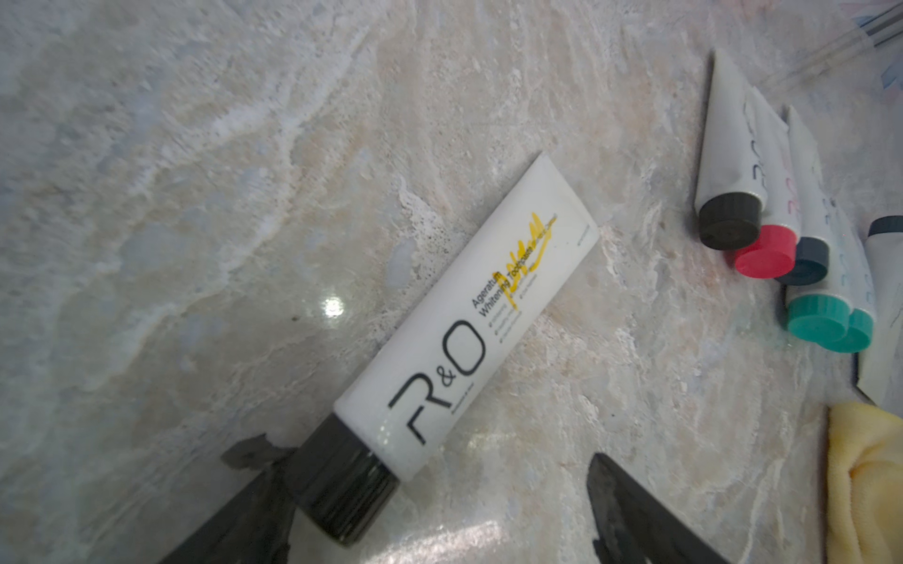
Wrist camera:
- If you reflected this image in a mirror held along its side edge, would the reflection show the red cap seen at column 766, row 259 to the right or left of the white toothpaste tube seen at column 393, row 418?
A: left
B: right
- A
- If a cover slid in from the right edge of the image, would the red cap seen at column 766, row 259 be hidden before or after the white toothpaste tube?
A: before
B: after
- A
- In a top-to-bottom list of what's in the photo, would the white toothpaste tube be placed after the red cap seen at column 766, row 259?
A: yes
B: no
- A
